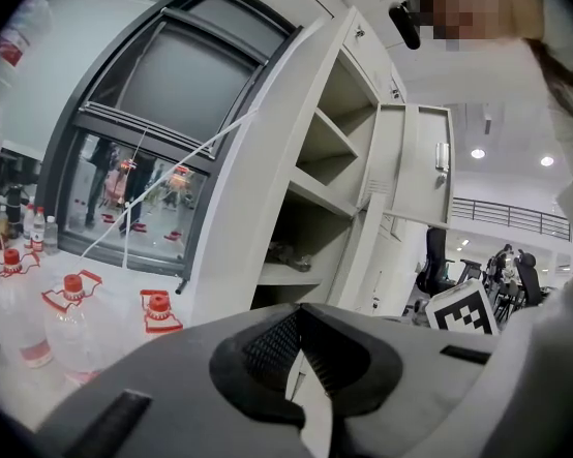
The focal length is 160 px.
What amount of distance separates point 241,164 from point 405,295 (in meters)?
1.423

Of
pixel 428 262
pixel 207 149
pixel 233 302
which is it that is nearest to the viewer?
pixel 233 302

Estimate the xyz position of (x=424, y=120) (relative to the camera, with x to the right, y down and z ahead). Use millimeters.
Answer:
(453, -362, 338)

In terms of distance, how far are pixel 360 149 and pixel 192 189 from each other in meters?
0.882

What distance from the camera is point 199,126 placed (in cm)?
79.0

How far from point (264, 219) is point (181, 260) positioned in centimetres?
87.0

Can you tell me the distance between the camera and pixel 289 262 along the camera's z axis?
523 millimetres

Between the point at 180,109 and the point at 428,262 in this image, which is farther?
the point at 428,262

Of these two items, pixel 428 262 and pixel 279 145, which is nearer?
pixel 279 145

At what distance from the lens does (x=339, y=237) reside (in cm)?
47.4

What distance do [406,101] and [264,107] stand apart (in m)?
0.831

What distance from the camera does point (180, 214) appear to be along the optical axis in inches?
32.58

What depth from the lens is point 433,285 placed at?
1125 millimetres

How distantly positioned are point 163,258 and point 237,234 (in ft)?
2.641

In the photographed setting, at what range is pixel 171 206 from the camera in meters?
0.792

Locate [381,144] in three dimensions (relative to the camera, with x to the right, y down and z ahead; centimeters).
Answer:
(30.6, -27.8, 41.7)

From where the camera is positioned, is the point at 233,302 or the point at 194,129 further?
the point at 194,129

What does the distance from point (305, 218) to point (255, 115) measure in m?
0.490

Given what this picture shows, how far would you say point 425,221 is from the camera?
1.023 ft

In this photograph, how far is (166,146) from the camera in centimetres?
64.8

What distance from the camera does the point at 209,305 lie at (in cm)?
39.9

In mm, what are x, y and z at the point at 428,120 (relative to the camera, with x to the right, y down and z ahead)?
(464, -360, 329)

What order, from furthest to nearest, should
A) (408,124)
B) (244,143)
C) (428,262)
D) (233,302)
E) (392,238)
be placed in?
(428,262)
(392,238)
(244,143)
(408,124)
(233,302)
